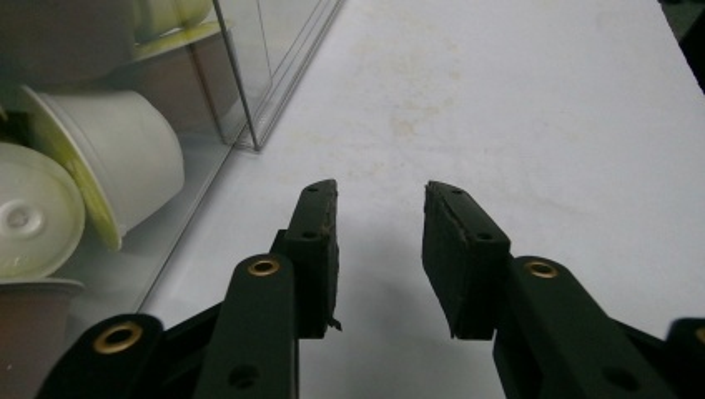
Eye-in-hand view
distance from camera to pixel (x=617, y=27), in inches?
around 8.7 in

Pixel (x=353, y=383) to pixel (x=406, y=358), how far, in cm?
around 1.8 cm

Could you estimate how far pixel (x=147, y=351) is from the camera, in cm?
around 5.2 cm

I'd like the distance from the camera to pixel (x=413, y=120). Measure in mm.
around 170 mm

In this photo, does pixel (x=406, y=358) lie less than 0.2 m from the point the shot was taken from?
yes

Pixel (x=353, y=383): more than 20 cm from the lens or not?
no

